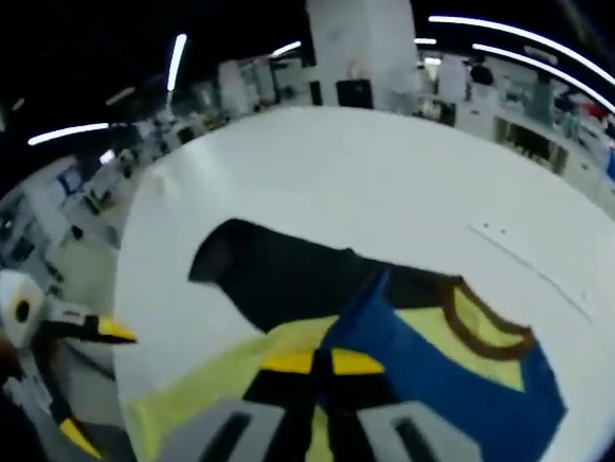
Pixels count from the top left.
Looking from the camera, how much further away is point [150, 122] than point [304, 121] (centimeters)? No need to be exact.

266 centimetres

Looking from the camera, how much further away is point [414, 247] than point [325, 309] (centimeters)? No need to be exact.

5 centimetres

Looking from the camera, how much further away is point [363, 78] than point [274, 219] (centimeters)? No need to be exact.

169 centimetres

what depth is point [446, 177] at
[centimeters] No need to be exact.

41 centimetres

